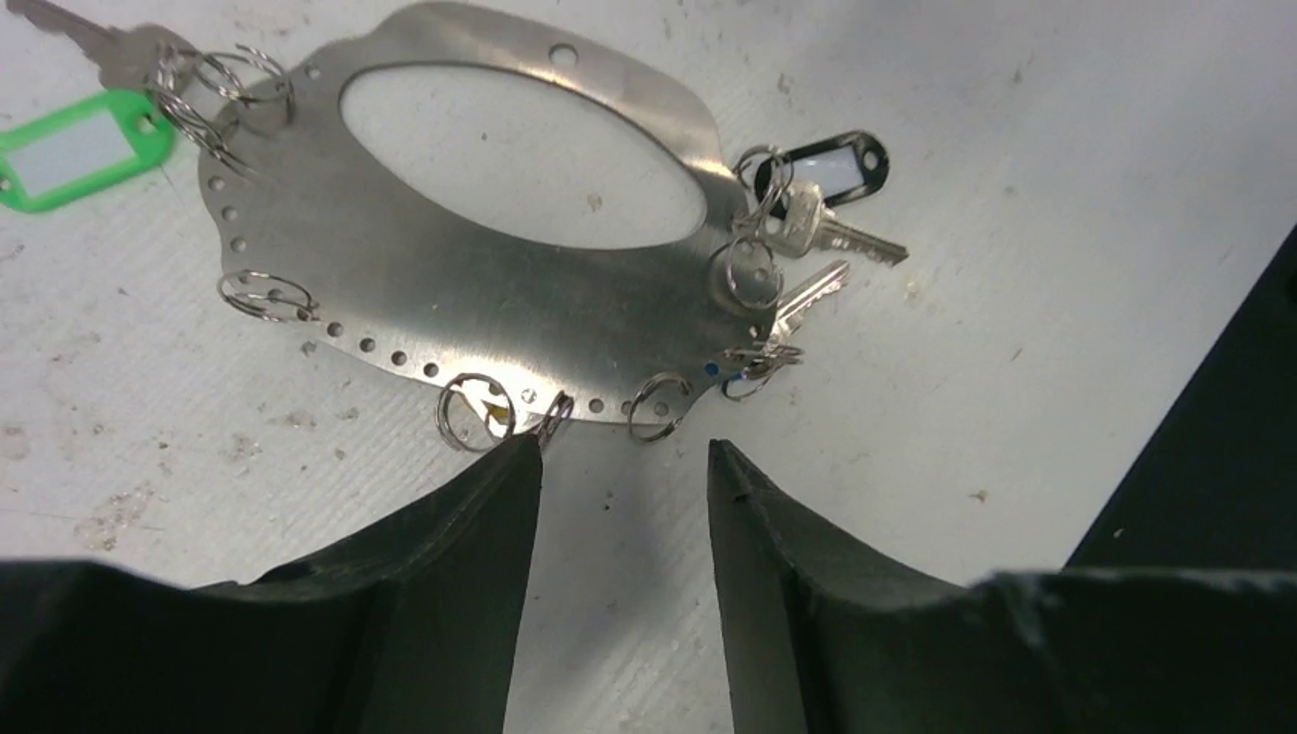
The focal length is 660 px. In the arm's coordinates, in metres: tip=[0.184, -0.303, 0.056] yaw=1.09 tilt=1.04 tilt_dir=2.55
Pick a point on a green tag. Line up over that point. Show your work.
Green tag: at (101, 141)
Going straight down, the gripper lands at: (600, 455)
Offset right in the picture ≈ -0.142 m
Offset up in the picture ≈ 0.086 m
Picture right, in the arm's axes = (cos(yaw), sin(yaw)) = (cos(1.09), sin(1.09)) = (0.462, 0.887)
Picture up, in the arm's axes = (-sin(yaw), cos(yaw)) = (-0.887, 0.462)
Move = offset right · picture right + offset up · picture up = -0.142 · (0.462, 0.887) + 0.086 · (-0.887, 0.462) = (-0.142, -0.086) m
New position = tip + move = (0.184, -0.303) + (-0.142, -0.086) = (0.042, -0.389) m
Length of the move = √((-0.142)² + (-0.086)²) = 0.166 m
Lined up already (within 0.02 m)? 0.166 ≥ 0.02, so no
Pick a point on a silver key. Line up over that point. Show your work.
Silver key: at (812, 230)
Going straight down, the gripper lands at: (600, 455)
Offset right in the picture ≈ 0.068 m
Offset up in the picture ≈ 0.073 m
Picture right, in the arm's axes = (cos(yaw), sin(yaw)) = (cos(1.09), sin(1.09)) = (0.462, 0.887)
Picture up, in the arm's axes = (-sin(yaw), cos(yaw)) = (-0.887, 0.462)
Move = offset right · picture right + offset up · picture up = 0.068 · (0.462, 0.887) + 0.073 · (-0.887, 0.462) = (-0.033, 0.094) m
New position = tip + move = (0.184, -0.303) + (-0.033, 0.094) = (0.151, -0.209) m
Length of the move = √((-0.033)² + 0.094²) = 0.100 m
Lined up already (within 0.02 m)? 0.100 ≥ 0.02, so no
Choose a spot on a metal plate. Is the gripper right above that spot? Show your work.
Metal plate: at (451, 298)
Going straight down, the gripper lands at: (600, 455)
Offset right in the picture ≈ -0.045 m
Offset up in the picture ≈ 0.045 m
Picture right, in the arm's axes = (cos(yaw), sin(yaw)) = (cos(1.09), sin(1.09)) = (0.462, 0.887)
Picture up, in the arm's axes = (-sin(yaw), cos(yaw)) = (-0.887, 0.462)
Move = offset right · picture right + offset up · picture up = -0.045 · (0.462, 0.887) + 0.045 · (-0.887, 0.462) = (-0.061, -0.019) m
New position = tip + move = (0.184, -0.303) + (-0.061, -0.019) = (0.123, -0.322) m
Length of the move = √((-0.061)² + (-0.019)²) = 0.064 m
Lined up (within 0.02 m)? 0.064 ≥ 0.02, so no
